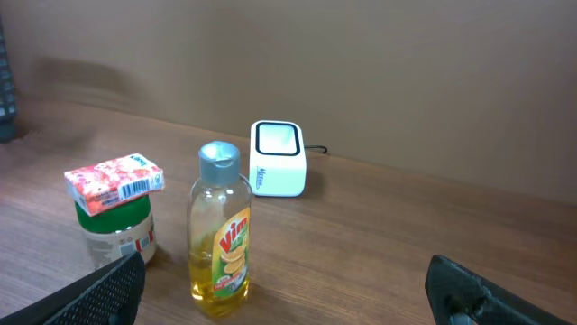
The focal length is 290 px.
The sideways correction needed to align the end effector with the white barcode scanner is 0.015 metres left.
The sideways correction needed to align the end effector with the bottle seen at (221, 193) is 0.051 metres left.
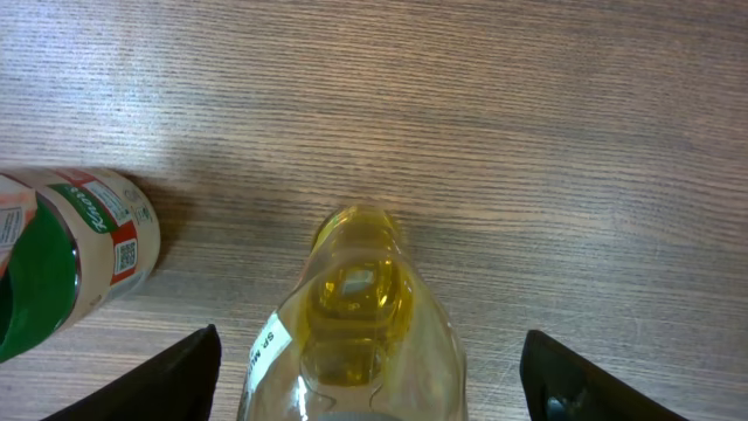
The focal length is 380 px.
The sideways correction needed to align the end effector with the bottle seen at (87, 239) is 0.104 metres left.
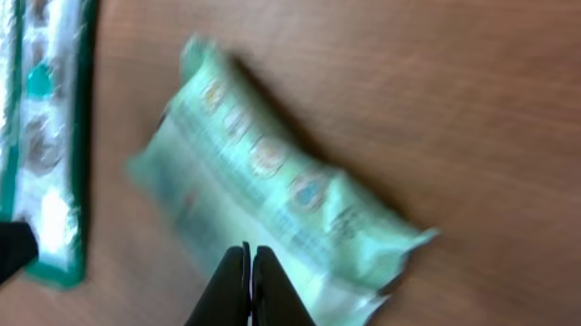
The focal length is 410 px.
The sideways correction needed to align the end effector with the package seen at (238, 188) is 0.005 metres left.
